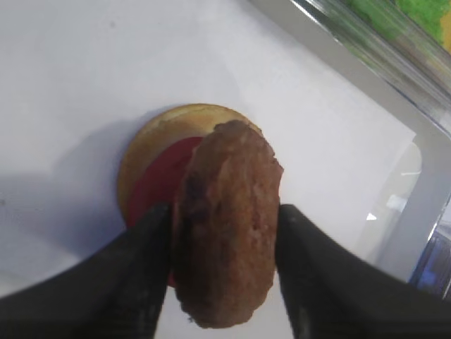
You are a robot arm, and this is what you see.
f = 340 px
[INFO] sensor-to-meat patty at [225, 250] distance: 10.3 centimetres
